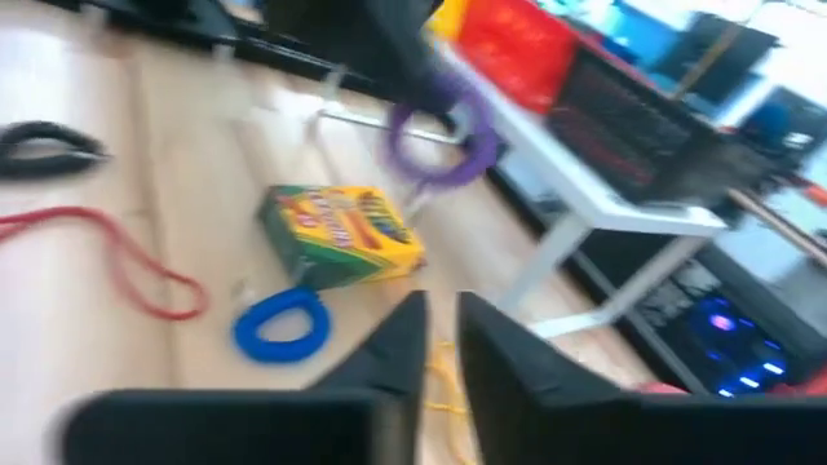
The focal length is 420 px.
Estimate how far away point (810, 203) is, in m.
2.088
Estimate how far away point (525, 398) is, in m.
0.061
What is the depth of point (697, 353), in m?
2.104
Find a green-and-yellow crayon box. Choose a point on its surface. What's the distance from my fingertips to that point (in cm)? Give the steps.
Where the fingertips would meet: pixel (452, 309), depth ≈ 10.9 cm
Green-and-yellow crayon box: pixel (339, 231), depth ≈ 27.4 cm
Ahead = object depth − fingertip depth = 27.4 − 10.9 = 16.5 cm
Right of the fingertips ≈ -5.8 cm
Down from the fingertips ≈ -2.2 cm
Total distance = √(ahead² + right² + down²) = √(16.5² + (-5.8)² + (-2.2)²) = 17.6 cm
